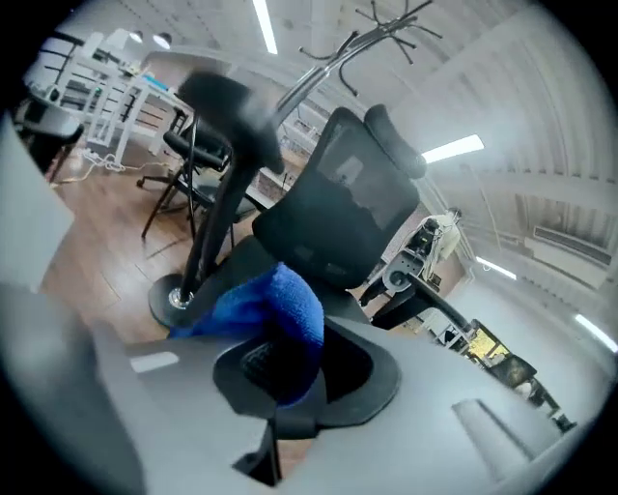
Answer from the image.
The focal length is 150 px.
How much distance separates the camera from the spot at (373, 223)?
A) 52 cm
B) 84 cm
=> A
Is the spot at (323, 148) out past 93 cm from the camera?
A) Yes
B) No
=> B
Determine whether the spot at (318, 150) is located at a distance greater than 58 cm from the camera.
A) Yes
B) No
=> B
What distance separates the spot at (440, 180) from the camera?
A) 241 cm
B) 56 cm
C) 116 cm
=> A
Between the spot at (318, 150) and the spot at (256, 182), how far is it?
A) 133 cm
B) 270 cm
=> B
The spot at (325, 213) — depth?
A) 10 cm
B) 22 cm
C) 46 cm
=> C
